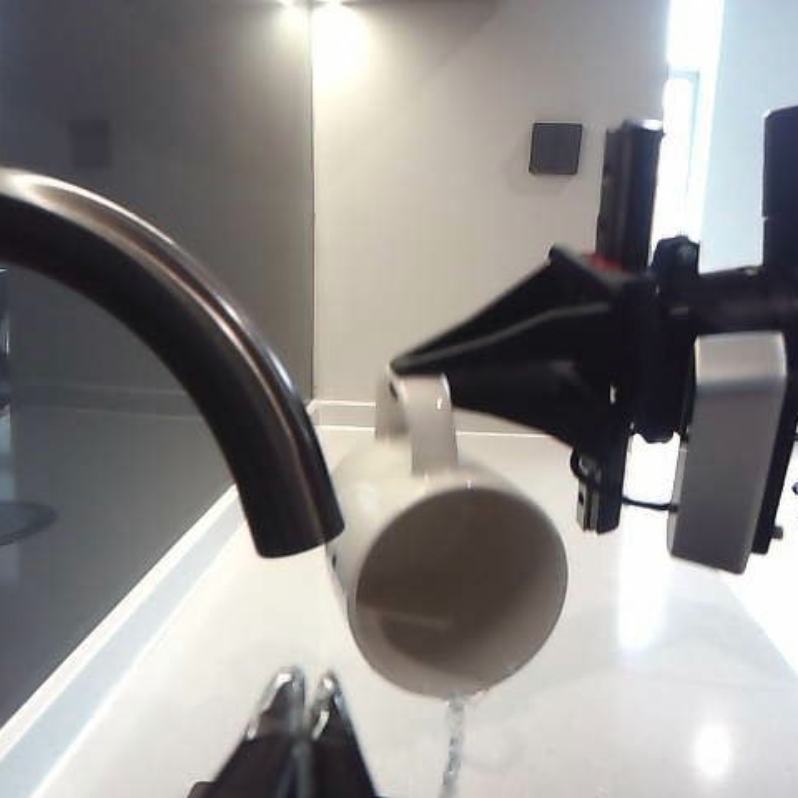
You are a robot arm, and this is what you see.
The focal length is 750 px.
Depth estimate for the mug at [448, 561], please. 317 millimeters.
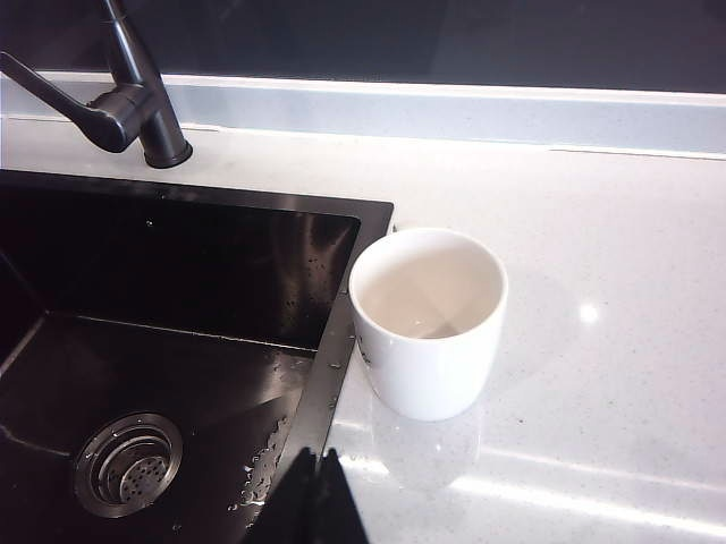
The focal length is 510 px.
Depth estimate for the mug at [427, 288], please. 334 millimeters.
